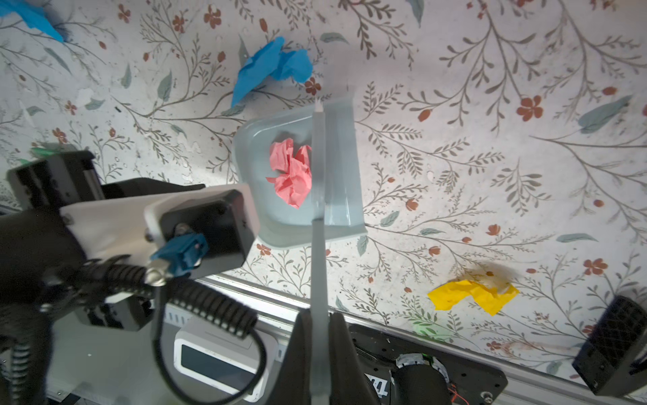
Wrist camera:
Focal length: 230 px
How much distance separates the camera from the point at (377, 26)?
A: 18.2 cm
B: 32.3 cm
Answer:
A
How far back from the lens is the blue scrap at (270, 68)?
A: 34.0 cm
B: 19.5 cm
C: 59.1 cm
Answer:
B
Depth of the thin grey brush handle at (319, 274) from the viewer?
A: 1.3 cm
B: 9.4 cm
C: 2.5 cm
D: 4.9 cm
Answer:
B
